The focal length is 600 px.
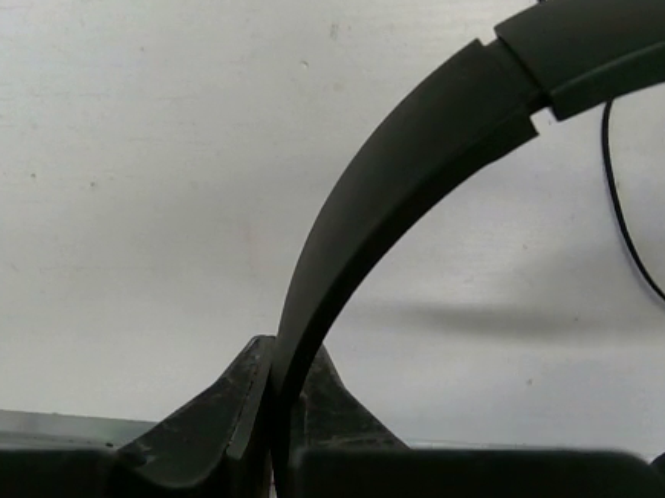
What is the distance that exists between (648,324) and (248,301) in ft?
0.638

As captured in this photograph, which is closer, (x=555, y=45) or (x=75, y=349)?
(x=555, y=45)

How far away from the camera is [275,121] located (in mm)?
289

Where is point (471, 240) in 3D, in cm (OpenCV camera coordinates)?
(6.6, -0.4, 28.9)

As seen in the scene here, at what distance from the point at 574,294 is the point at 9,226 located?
0.963 ft

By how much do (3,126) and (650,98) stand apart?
1.021 feet

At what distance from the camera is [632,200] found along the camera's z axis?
0.276m

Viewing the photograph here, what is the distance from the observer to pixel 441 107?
8.2 cm

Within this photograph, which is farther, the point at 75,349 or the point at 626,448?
the point at 75,349

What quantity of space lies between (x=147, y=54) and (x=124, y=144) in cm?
4.5

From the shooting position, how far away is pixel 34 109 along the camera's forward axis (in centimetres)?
30.4

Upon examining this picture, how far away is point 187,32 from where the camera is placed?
0.287 meters

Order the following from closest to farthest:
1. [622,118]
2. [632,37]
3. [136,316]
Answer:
[632,37], [622,118], [136,316]

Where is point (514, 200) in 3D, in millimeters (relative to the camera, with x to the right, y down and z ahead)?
(84, -22, 282)

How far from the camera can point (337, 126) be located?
28.6 cm

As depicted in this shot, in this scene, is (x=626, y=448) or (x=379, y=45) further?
(x=626, y=448)

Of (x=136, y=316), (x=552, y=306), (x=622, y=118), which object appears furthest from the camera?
(x=136, y=316)

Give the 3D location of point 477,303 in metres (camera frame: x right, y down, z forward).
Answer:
(0.071, 0.027, 0.294)

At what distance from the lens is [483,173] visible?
0.925ft

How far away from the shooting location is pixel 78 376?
0.333m

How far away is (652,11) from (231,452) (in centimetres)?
7.4

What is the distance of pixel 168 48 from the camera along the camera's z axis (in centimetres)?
28.9
